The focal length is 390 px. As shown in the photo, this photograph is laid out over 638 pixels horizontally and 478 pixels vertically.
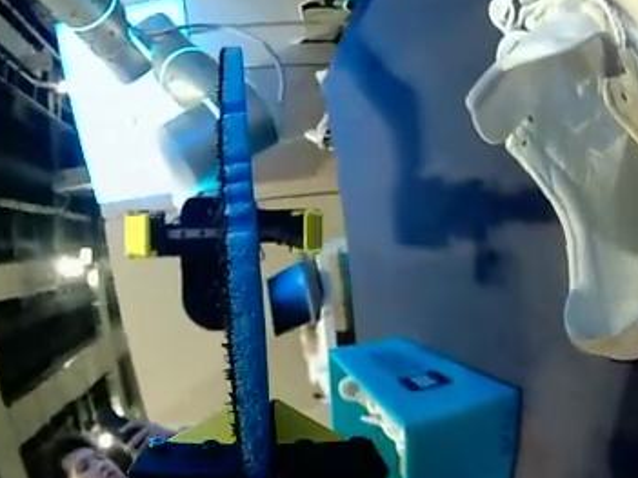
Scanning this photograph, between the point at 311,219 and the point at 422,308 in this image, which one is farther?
the point at 422,308

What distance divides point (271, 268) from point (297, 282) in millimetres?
431

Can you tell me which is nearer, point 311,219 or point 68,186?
point 311,219

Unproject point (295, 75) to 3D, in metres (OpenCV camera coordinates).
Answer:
(-0.118, -0.981, 2.161)

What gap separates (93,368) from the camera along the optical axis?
15.958 feet

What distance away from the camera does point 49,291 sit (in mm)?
4195

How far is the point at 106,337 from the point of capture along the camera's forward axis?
17.446 feet

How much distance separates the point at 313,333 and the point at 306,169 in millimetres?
1010

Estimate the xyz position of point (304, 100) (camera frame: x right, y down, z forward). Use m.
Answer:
(-0.070, -0.822, 2.191)

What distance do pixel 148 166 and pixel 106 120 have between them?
0.345 m

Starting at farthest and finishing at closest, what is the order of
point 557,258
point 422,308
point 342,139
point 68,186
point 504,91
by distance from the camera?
point 68,186 > point 342,139 > point 422,308 > point 557,258 > point 504,91

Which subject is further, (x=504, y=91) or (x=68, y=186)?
(x=68, y=186)

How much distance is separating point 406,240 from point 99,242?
5851 mm

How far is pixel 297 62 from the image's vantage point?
7.013 feet

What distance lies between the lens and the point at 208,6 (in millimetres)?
2037

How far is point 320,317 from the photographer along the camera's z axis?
176.7 centimetres

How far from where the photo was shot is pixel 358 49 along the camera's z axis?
2.314 feet

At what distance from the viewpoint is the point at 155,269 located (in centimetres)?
226.5

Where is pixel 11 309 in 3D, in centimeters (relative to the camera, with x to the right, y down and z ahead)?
(-360.6, 82.7, 343.6)

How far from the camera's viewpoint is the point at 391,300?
0.724m

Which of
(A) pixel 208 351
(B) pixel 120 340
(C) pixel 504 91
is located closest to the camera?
(C) pixel 504 91

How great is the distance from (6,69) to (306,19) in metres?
4.249

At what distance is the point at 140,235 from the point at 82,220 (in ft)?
19.596
